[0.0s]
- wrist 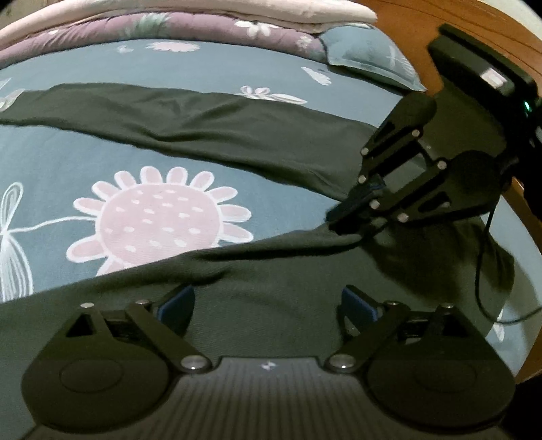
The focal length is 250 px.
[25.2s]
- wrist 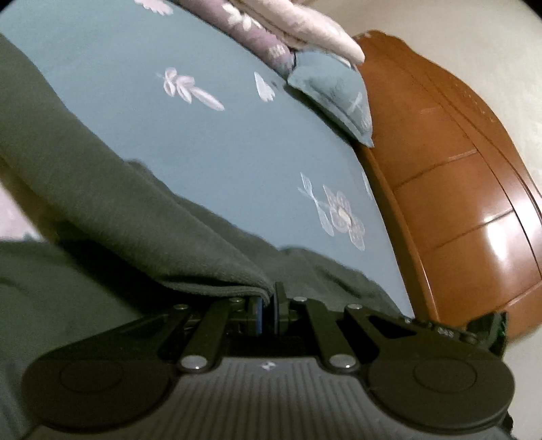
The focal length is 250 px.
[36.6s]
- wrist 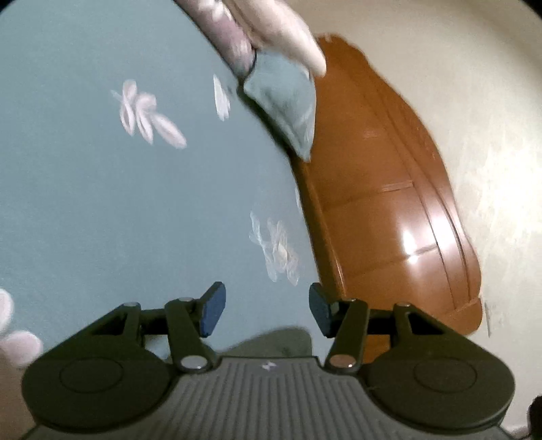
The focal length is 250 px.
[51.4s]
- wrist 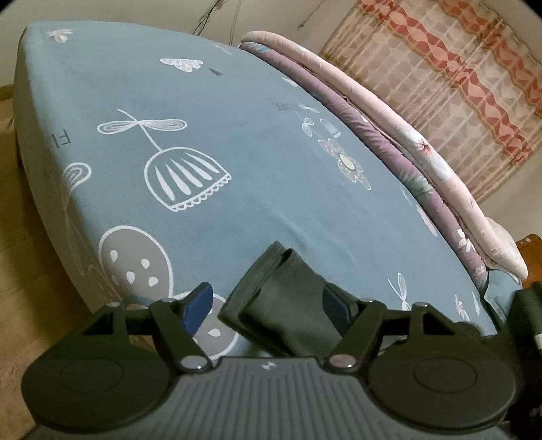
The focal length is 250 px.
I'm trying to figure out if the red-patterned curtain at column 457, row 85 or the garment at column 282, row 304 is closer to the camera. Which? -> It's the garment.
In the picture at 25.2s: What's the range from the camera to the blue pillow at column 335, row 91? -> It's about 70.6 centimeters away.
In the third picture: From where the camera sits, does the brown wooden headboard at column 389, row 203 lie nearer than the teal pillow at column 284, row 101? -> no
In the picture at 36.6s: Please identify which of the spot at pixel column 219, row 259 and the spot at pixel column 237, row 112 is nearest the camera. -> The spot at pixel column 219, row 259 is closer.
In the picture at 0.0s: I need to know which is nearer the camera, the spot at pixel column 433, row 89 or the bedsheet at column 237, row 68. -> It's the bedsheet at column 237, row 68.
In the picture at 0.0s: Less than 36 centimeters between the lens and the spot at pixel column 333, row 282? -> yes
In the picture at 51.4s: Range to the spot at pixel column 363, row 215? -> The camera is 45.0 centimeters from the spot at pixel column 363, row 215.
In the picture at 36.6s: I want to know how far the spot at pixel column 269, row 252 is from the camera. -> Roughly 47.8 centimeters from the viewpoint.
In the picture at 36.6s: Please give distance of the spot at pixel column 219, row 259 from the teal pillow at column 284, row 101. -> It comes to 62.8 centimeters.
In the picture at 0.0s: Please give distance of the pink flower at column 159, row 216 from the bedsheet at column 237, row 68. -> 42.8 centimeters or so.
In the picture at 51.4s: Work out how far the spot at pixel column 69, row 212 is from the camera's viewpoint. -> Maybe 16.8 centimeters.
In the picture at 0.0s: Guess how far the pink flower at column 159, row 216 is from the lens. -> The camera is 17.8 centimeters from the pink flower at column 159, row 216.
